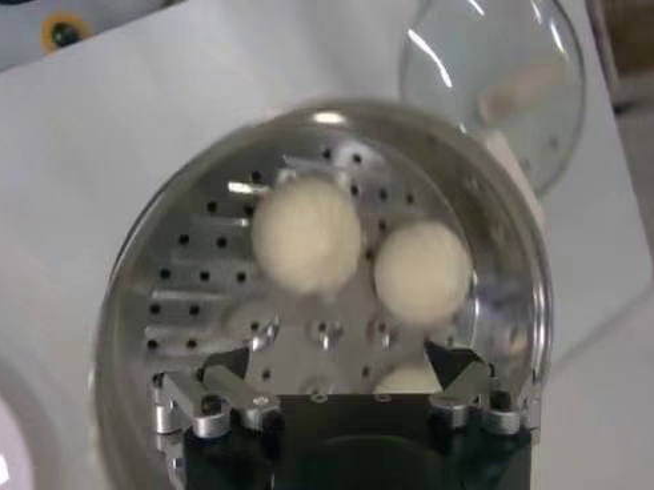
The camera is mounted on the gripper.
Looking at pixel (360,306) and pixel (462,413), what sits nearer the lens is pixel (462,413).
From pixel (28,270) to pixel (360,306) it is 29.1 cm.
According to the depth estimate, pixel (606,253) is 65.0 cm from the camera.
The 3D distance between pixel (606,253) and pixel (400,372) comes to 48.2 cm.
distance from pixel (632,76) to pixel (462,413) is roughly 134.6 cm
